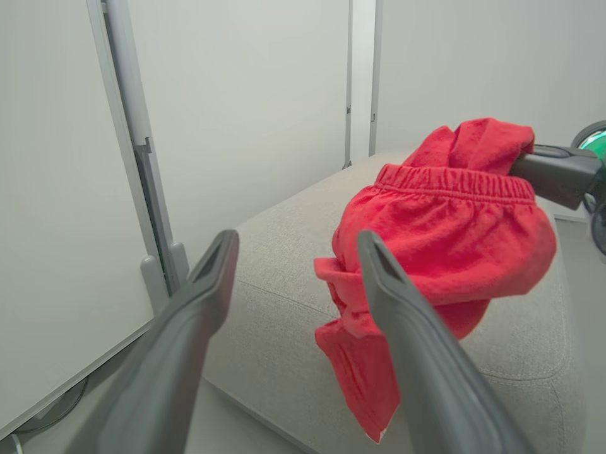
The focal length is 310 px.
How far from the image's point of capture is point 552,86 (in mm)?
954

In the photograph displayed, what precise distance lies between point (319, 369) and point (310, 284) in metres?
0.103

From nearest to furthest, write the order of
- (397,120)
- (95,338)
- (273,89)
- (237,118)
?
(95,338) < (237,118) < (273,89) < (397,120)

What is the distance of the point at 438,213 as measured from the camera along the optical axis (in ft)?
0.504

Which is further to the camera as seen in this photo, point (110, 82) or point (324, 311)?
point (110, 82)

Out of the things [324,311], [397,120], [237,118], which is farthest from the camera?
[397,120]

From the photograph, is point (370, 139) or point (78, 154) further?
point (370, 139)

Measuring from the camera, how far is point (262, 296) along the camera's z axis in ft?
1.411

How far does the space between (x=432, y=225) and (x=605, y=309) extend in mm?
972

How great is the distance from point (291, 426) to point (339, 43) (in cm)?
134.2

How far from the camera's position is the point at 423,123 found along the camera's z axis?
122.8cm

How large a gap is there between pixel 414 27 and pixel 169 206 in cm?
107.5

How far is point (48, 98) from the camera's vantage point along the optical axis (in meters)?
0.496

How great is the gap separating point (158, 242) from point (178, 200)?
4.45 inches

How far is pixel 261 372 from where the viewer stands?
0.448m

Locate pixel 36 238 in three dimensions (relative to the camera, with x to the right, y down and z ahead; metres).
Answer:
(-0.459, 0.019, 0.524)

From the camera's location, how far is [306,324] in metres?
0.388

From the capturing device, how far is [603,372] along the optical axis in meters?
0.612

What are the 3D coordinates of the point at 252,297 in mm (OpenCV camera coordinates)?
(-71, 100, 438)

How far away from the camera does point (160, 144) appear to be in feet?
2.271

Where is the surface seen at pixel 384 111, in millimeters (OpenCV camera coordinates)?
(349, -494, 1299)

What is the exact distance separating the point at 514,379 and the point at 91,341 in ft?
2.427

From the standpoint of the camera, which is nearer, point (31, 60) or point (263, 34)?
point (31, 60)
